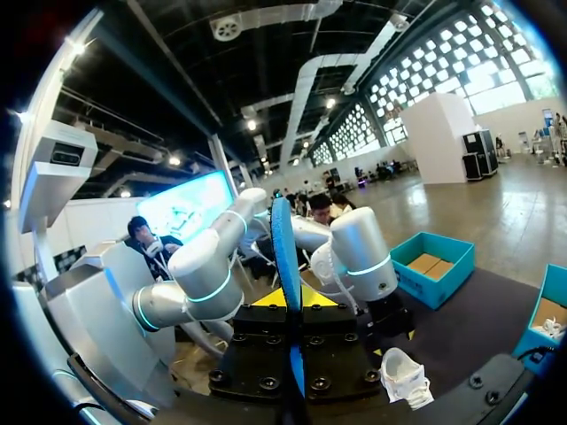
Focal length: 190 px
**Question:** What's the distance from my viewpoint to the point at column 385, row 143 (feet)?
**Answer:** 22.7 feet from the camera.

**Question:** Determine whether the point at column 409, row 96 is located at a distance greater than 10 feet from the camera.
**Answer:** Yes.

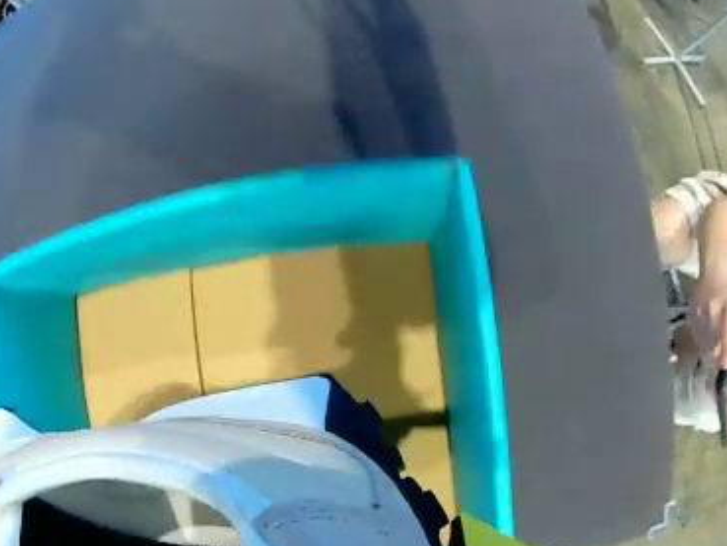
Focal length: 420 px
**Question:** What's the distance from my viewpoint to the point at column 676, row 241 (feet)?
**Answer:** 1.9 feet from the camera.

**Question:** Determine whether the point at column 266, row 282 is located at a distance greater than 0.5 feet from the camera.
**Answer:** Yes.

